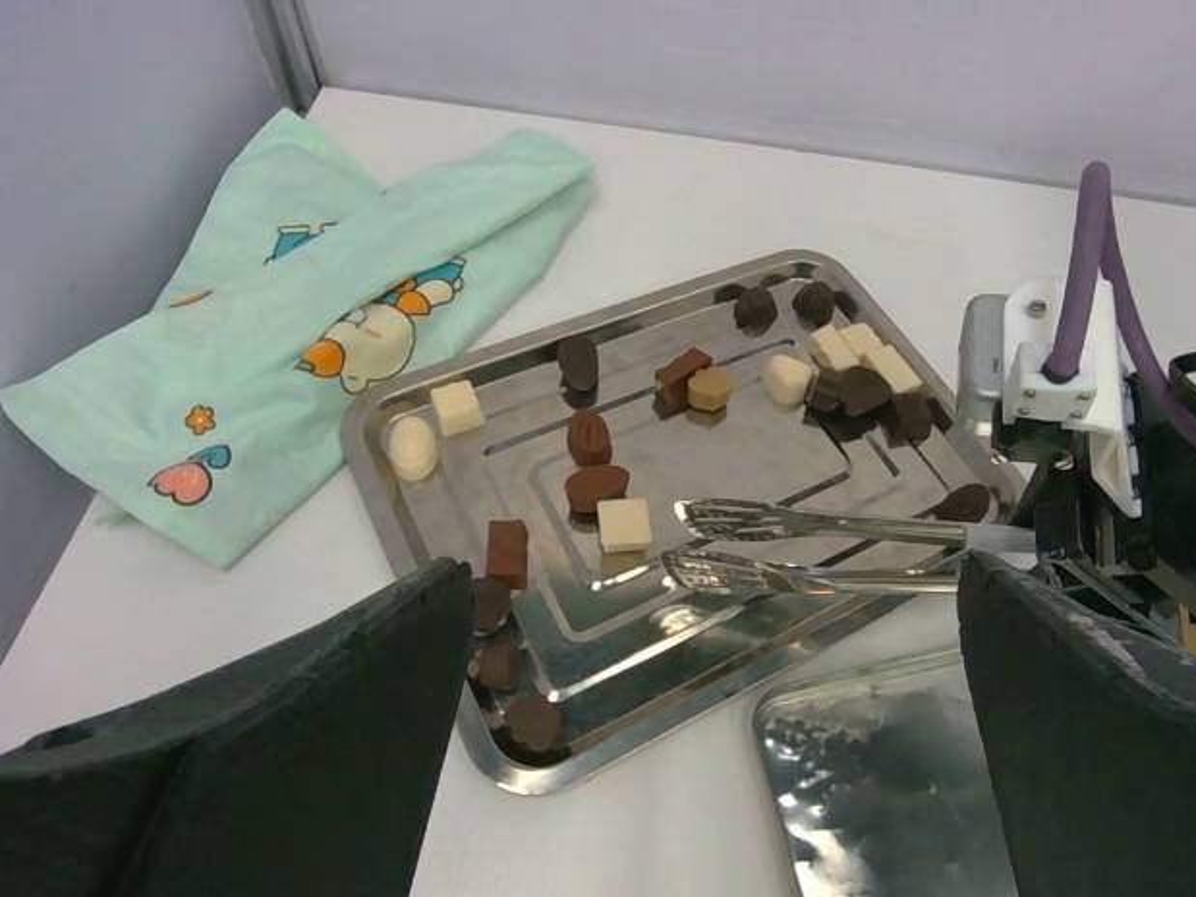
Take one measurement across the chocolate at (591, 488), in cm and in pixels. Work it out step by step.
Real span ≈ 3.6 cm
Endpoints: (568, 500), (627, 471)
Apparent span = sqrt((627 - 568)^2 + (500 - 471)^2) = 66 px
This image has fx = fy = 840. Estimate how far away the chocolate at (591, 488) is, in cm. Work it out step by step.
Depth = focal length * real span / apparent span = 840 * 3.6 / 66 = 45.8 cm
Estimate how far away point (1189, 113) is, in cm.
65.7
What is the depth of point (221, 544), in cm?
41.8
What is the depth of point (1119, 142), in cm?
68.1
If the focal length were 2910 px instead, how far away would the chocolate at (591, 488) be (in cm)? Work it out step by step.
Depth = focal length * real span / apparent span = 2910 * 3.6 / 66 = 158.7 cm
